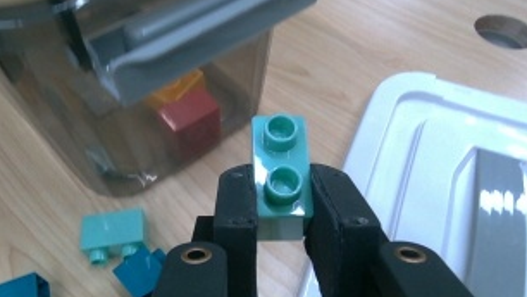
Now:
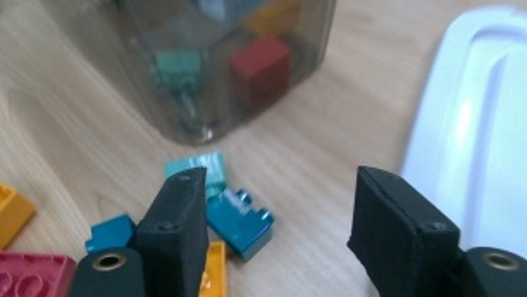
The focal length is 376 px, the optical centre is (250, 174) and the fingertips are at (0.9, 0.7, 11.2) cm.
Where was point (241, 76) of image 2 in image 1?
[170, 129]
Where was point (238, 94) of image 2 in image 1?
[167, 145]
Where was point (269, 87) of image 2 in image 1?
[199, 138]
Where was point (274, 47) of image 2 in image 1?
[203, 102]
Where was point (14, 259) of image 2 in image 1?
out of view
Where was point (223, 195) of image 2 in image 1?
[138, 255]
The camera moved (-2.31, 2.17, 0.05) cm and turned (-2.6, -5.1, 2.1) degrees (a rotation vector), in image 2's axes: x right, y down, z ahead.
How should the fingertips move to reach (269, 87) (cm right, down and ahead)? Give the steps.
Same point in image 1: (199, 138)
Lens distortion: small
With the camera's turn undone = (199, 138) rotated by (2.6, 5.1, -2.1) degrees = (231, 122)
Parallax in x = 231 - 269 = -38 px
Pixels from centre = 231 - 250 = -19 px
Depth = (focal length * move right - pixels from centre * move ahead) / parallax = (376 * (-2.31) - (-19) * 0.05) / (-38) = (-868.56 - (-0.95)) / (-38) = -867.61 / (-38) = 22.8 cm
Right of the camera = (x - centre x) * depth / focal length = (269 - 250) * 22.8 / 376 = 1.2 cm
Down from the camera = (y - centre y) * depth / focal length = (87 - 174) * 22.8 / 376 = -5.3 cm
Offset = (right, down, depth) - fingertips = (1.2, -5.3, 22.8) - (0.9, 0.7, 11.2) = (0.3, -6.0, 11.6) cm
Would closing now pinch that exact spot? no
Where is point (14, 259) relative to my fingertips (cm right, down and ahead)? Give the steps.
Same point in image 1: out of view, so can't triangulate
Depth ≈ 18.7 cm
Right of the camera ≈ -11.9 cm
Down from the camera ≈ 4.3 cm
Offset = (right, down, depth) - fingertips = (-11.9, 4.3, 18.7) - (0.9, 0.7, 11.2) = (-12.8, 3.6, 7.5) cm
Would closing now pinch that exact spot? no
